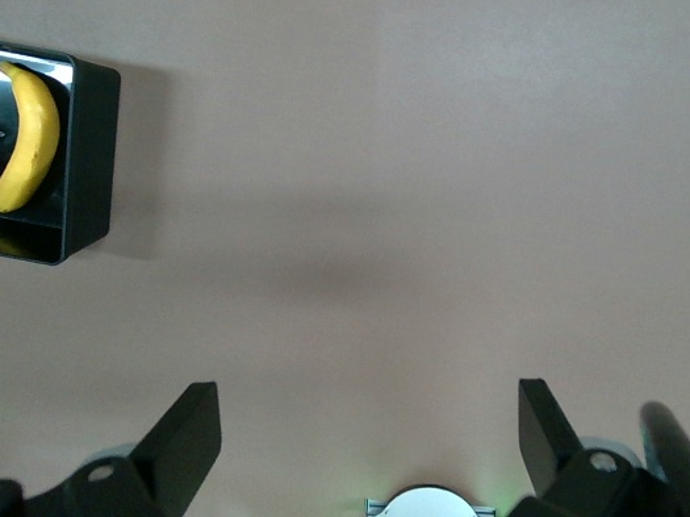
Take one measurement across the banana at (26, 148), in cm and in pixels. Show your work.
Real size ≈ 16.1 cm
Endpoints: (24, 204), (30, 73)
Apparent size = √((30 - 24)² + (204 - 73)²) = 131 px
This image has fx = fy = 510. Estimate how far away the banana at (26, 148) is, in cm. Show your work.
Distance from the camera = focal length × real size / apparent size = 510 × 16.1 / 131 = 62.7 cm
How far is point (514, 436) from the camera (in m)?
0.699
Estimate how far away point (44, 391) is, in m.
0.720
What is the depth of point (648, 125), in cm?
62.3
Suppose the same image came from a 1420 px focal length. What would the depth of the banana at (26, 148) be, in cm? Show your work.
Distance from the camera = focal length × real size / apparent size = 1420 × 16.1 / 131 = 174.5 cm
